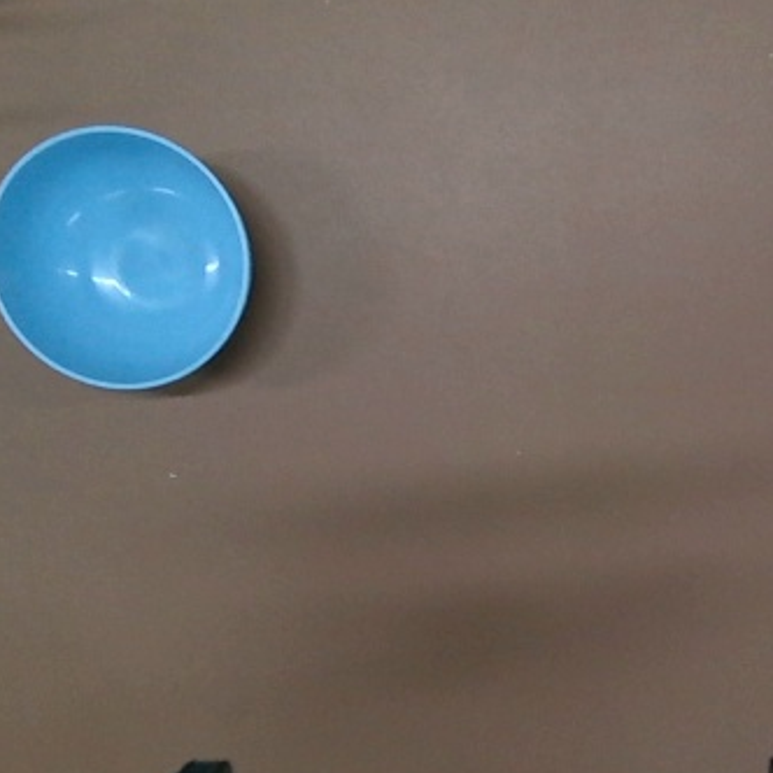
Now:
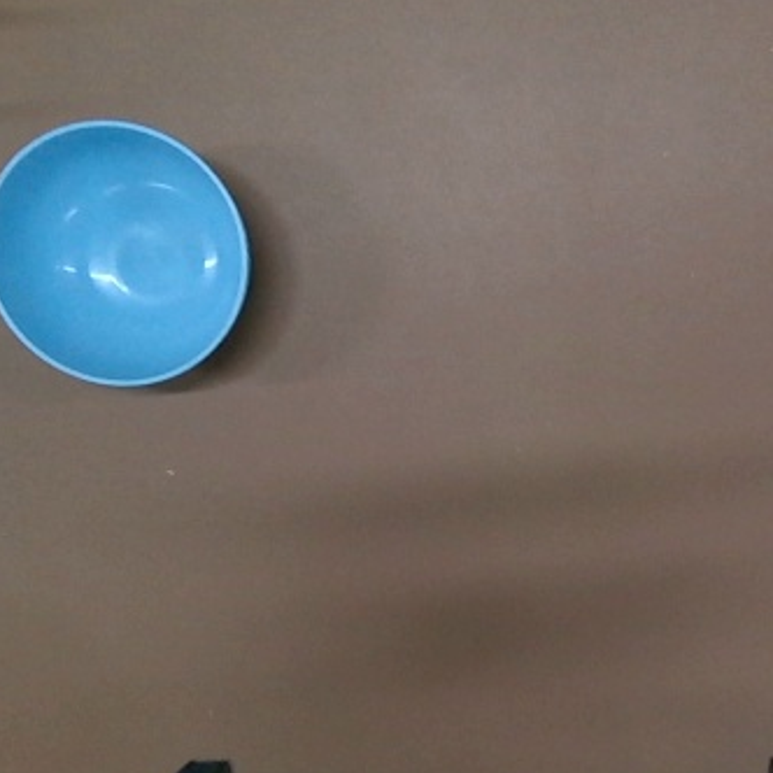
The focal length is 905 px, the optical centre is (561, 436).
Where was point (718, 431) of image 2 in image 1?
[717, 434]
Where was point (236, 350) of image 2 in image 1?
[238, 354]
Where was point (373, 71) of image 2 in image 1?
[374, 76]
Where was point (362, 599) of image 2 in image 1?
[362, 601]
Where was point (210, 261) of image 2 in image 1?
[212, 266]
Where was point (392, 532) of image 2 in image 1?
[392, 534]
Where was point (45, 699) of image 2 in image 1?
[47, 701]
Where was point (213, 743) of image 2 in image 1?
[213, 744]
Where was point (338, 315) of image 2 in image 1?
[339, 319]
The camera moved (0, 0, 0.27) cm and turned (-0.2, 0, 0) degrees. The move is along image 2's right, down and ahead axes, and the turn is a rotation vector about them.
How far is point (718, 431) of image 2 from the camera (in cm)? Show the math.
Same point in image 1: (717, 434)
Lens distortion: small
Without the rotation = (717, 434) rotated by (0.2, 0, 0) degrees = (717, 431)
Shift in x = 717 - 718 = -1 px, too small to triangulate
Depth by eye ≈ 54.1 cm
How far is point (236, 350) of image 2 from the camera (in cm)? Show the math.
Same point in image 1: (238, 354)
Lens distortion: small
Without the rotation = (238, 354) rotated by (0.2, 0, 0) degrees = (238, 351)
Shift in x = 238 - 236 = 2 px, too small to triangulate
Depth by eye ≈ 51.9 cm
